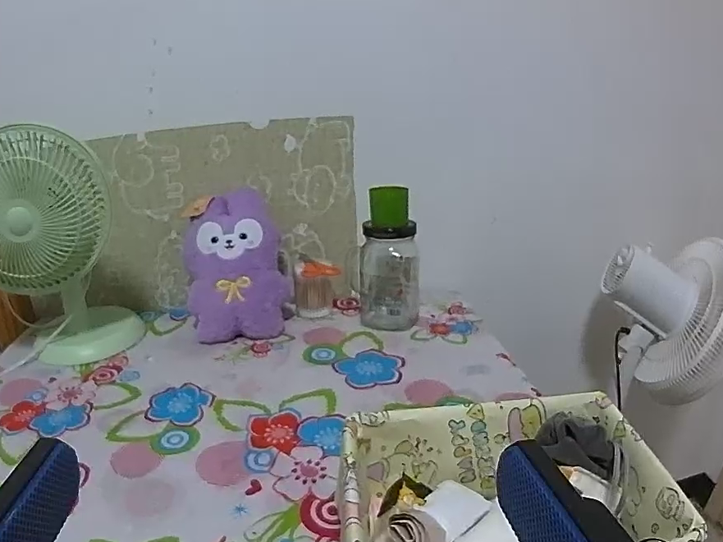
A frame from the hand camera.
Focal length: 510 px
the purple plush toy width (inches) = 5.0
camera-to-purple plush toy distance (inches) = 26.3
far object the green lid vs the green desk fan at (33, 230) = green lid
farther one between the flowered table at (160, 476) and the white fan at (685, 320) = white fan
